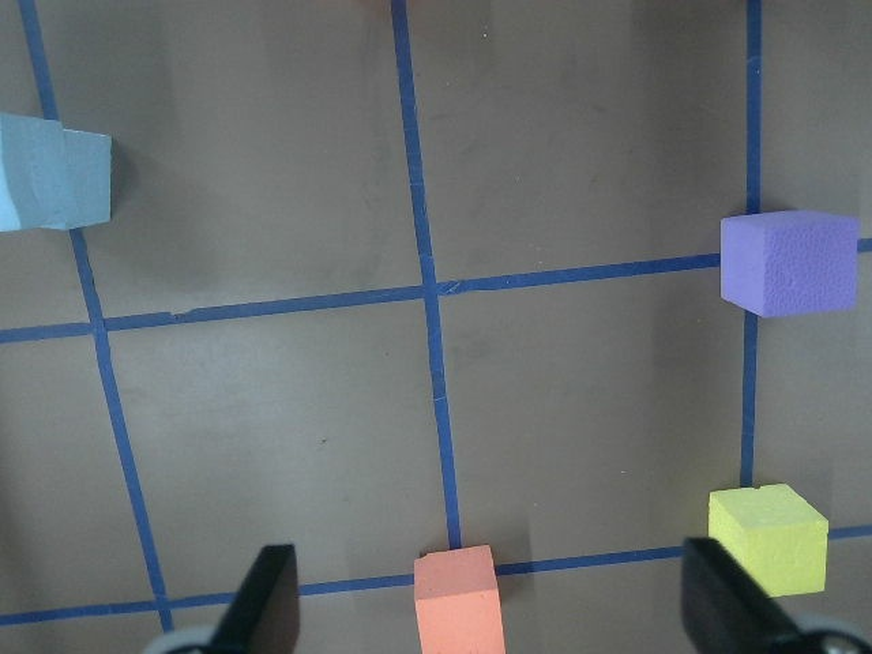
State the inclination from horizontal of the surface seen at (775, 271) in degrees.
3 degrees
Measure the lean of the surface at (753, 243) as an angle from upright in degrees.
1 degree
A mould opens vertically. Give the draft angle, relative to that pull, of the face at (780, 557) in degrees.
89 degrees
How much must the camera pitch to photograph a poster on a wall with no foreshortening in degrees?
76 degrees
